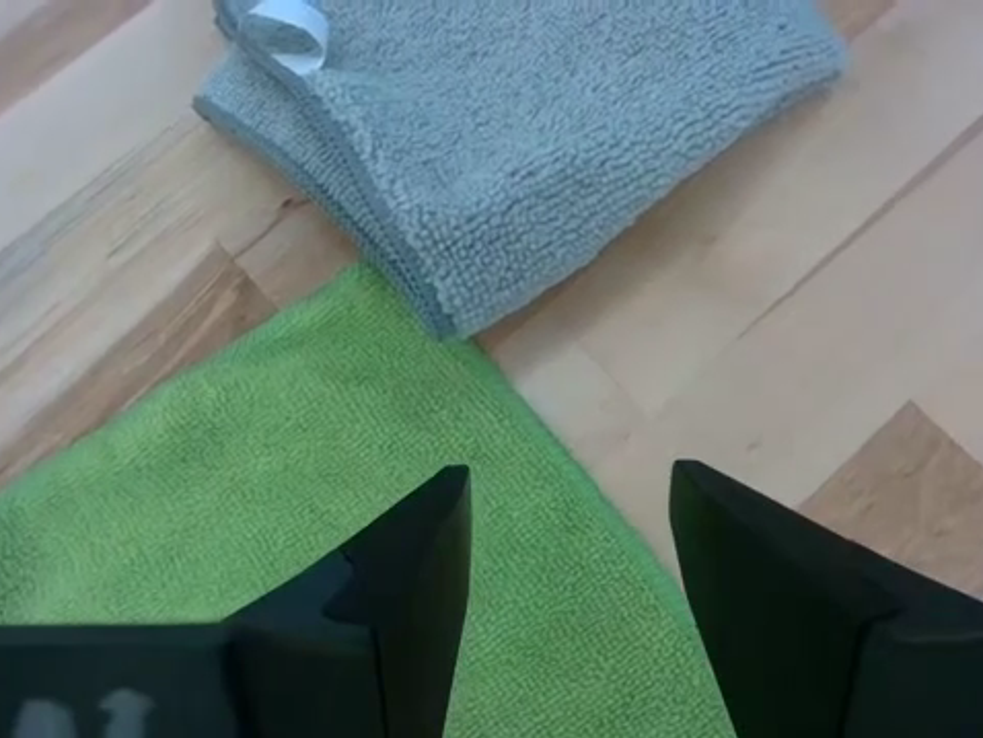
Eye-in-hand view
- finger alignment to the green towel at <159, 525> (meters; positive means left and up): +0.107, -0.046
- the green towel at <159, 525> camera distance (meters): 0.184
